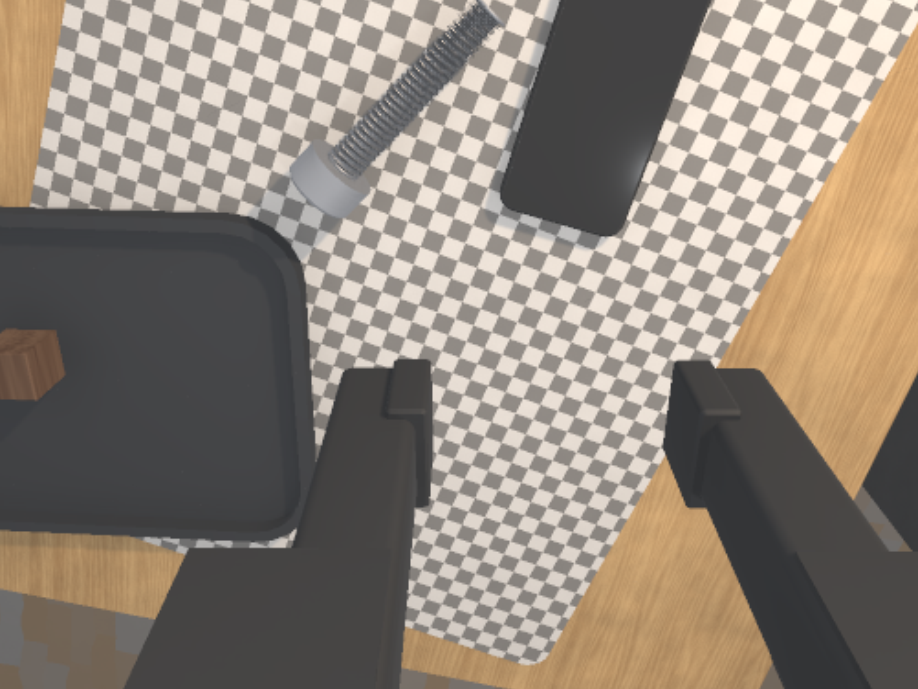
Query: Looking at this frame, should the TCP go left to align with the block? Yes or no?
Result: Yes.
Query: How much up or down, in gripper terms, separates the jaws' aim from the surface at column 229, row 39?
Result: 3.1 cm up.
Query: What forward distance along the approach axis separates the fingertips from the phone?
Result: 25.2 cm.
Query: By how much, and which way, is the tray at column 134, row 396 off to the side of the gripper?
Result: 21.2 cm left.
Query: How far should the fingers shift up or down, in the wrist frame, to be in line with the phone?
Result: 1.3 cm up.
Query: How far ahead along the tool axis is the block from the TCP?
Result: 22.9 cm.
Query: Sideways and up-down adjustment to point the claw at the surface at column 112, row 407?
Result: 22.7 cm left and 18.4 cm down.
